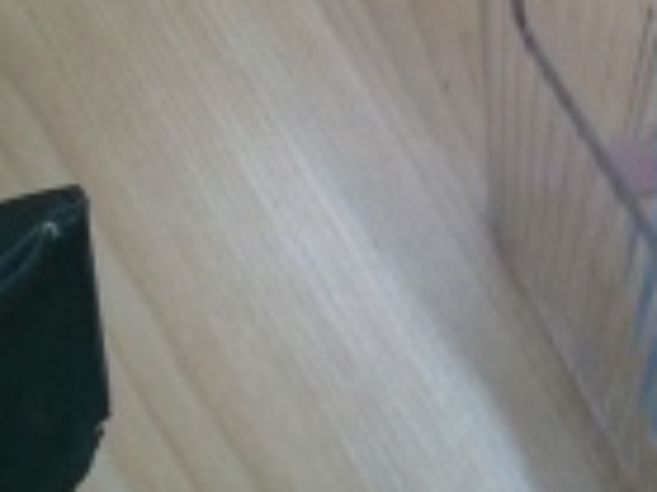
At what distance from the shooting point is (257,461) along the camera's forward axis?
223 mm

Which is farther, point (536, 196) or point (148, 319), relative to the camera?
point (148, 319)

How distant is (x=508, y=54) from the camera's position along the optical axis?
0.17m

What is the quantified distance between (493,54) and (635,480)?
92 mm

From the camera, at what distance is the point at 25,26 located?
287mm

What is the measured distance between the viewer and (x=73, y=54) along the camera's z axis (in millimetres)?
281

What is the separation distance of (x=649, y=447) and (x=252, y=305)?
0.314ft

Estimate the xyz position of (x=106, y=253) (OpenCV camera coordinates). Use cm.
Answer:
(-5.0, 0.1, 25.1)

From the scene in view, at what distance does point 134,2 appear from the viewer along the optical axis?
28.8 cm

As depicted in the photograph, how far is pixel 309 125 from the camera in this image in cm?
26.2

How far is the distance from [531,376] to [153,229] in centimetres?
9.5

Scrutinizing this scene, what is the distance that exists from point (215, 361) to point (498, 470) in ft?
0.22

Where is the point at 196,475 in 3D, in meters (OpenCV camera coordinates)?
(-0.026, 0.047, 0.223)

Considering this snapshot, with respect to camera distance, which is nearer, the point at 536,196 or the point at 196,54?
the point at 536,196

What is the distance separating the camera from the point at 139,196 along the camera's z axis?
0.26 metres

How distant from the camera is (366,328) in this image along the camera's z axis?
9.21 inches

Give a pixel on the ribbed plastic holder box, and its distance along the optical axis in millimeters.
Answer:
(564,96), 157 millimeters

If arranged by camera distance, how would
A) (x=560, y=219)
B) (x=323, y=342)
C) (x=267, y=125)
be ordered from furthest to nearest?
1. (x=267, y=125)
2. (x=323, y=342)
3. (x=560, y=219)
